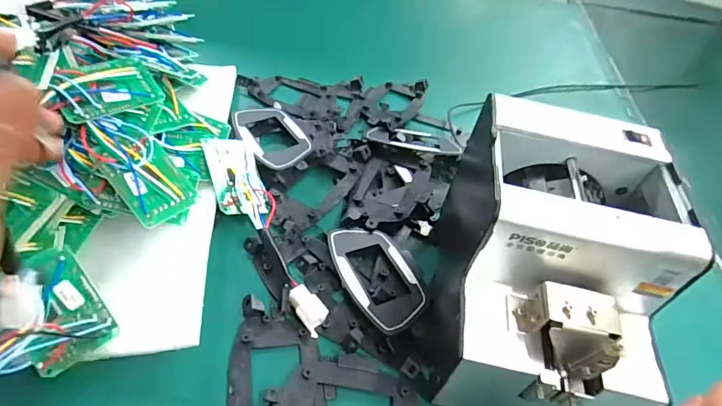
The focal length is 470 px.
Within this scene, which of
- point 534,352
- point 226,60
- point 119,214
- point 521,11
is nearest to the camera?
point 534,352

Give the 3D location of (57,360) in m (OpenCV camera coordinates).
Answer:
(-0.187, 0.097, 0.288)

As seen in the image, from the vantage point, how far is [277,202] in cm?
42.2

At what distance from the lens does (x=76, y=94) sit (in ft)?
1.154

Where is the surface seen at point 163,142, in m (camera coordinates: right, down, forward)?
(-0.168, -0.051, 0.396)

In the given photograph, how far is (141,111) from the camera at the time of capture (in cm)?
38.4

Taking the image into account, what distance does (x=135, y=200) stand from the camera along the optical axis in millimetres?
347

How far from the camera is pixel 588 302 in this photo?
0.906 feet

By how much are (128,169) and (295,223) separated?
13.7 cm

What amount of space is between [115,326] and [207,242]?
0.286 feet

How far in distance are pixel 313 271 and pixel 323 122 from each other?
185mm

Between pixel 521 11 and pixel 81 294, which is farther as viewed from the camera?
pixel 521 11

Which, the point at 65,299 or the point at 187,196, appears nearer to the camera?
the point at 65,299

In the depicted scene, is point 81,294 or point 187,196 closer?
point 81,294

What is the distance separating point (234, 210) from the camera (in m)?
0.396

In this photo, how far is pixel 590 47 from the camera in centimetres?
75.3

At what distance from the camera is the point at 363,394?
32.3 cm

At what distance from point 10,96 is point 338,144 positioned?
335mm

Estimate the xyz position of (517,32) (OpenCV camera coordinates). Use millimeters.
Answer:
(295, -321, 878)

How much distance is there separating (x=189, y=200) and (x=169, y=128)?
82mm

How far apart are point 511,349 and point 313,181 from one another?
24.1 centimetres

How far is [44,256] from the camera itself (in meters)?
0.310

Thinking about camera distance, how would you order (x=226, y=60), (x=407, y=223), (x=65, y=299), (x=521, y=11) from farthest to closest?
(x=226, y=60) → (x=521, y=11) → (x=407, y=223) → (x=65, y=299)
